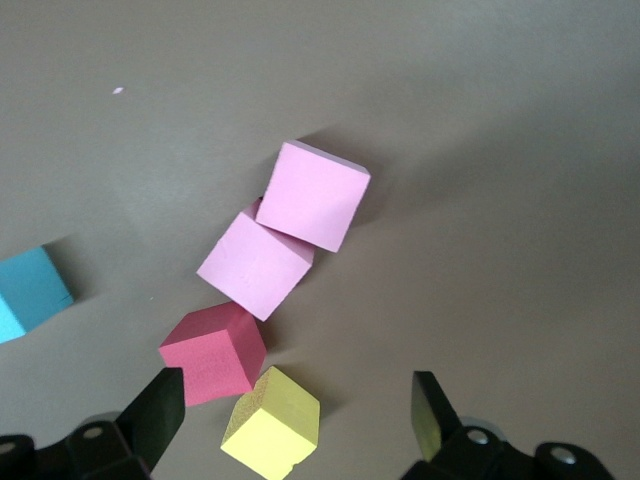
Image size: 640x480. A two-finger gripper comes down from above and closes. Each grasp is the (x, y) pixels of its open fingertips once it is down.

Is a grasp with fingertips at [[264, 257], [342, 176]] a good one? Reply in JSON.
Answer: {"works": false, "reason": "too_narrow"}

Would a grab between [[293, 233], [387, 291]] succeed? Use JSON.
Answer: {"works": false, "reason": "finger_hits_object"}

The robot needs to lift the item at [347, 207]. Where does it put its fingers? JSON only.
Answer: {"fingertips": [[244, 190], [338, 257]]}

